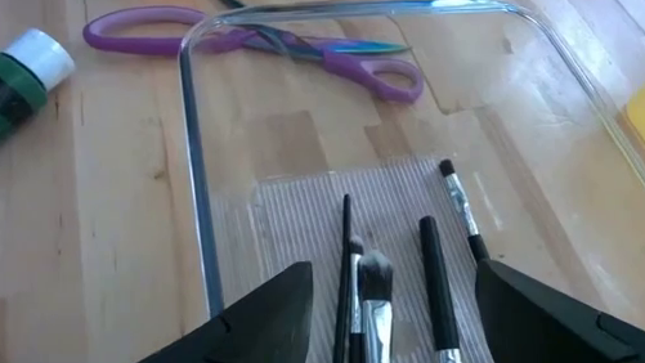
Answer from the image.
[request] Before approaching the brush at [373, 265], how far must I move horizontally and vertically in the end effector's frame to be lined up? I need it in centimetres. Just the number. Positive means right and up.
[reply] (-0.7, -4.9)
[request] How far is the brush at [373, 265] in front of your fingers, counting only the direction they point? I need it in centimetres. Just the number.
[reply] 10.4
